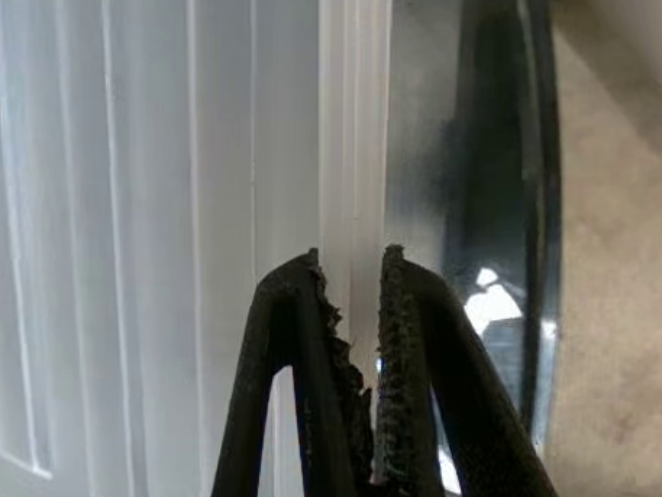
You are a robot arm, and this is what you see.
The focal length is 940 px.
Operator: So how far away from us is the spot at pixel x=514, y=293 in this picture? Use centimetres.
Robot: About 24.9 cm.
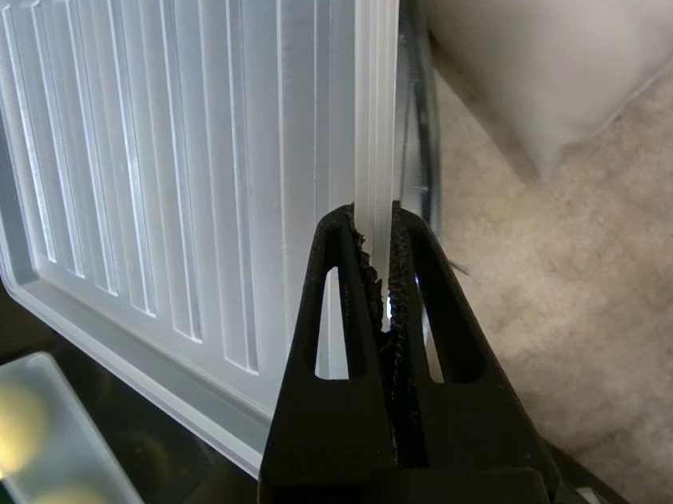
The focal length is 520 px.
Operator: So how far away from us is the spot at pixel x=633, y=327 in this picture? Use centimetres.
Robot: About 65.8 cm.
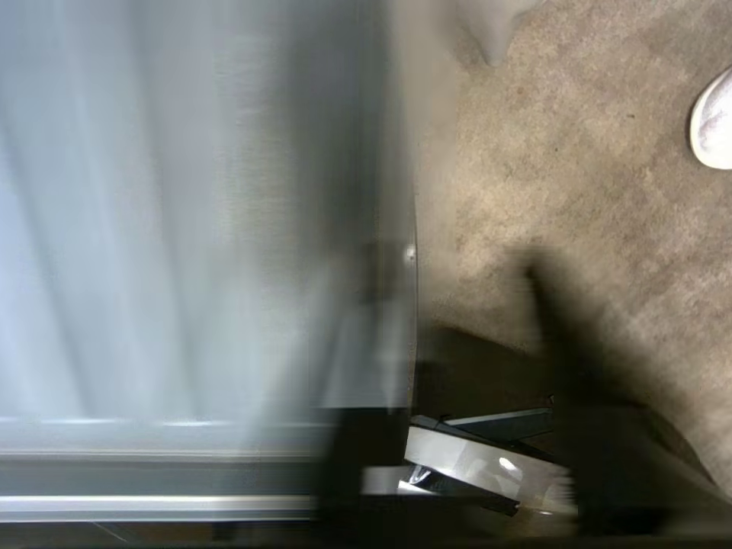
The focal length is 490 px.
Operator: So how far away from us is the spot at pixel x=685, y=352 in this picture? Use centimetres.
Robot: About 64.2 cm.
